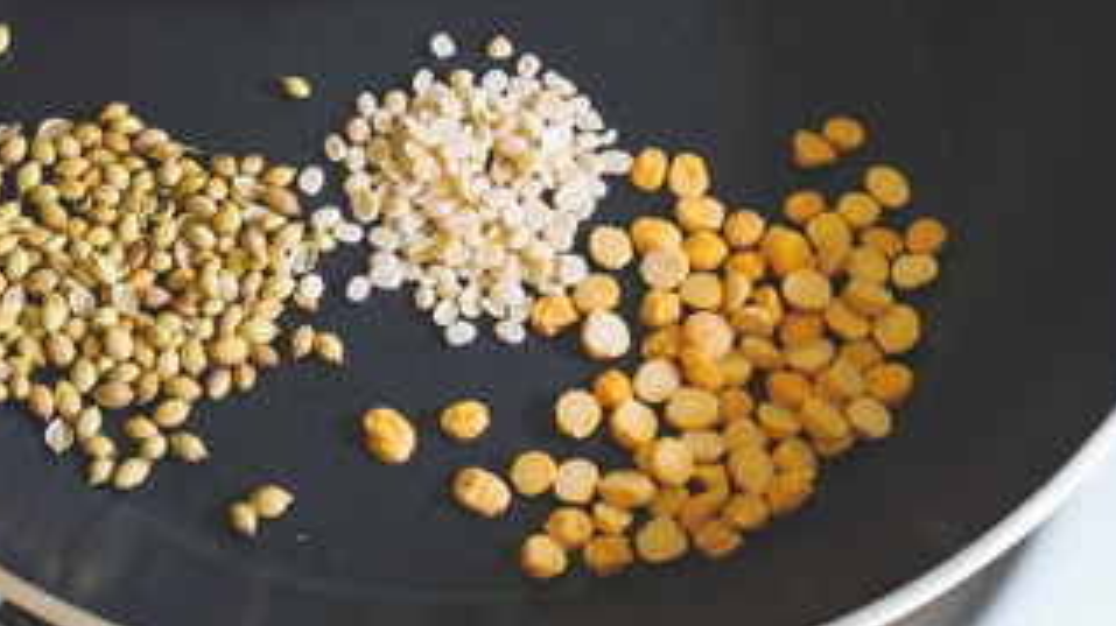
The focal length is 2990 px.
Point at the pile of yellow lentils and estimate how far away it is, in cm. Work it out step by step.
Pixel: (715, 361)
Edge pixels: (526, 543), (904, 201)
Apparent span = √((904 − 526)² + (543 − 201)²) = 510 px
Real span ≈ 6.8 cm
Distance = focal length × real span ÷ apparent span = 2990 × 6.8 ÷ 510 = 39.9 cm
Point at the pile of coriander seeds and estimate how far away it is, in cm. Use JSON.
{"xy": [113, 278], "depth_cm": 40.2}
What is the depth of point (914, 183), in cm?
41.9
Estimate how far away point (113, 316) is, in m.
0.400
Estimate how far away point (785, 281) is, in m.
0.408
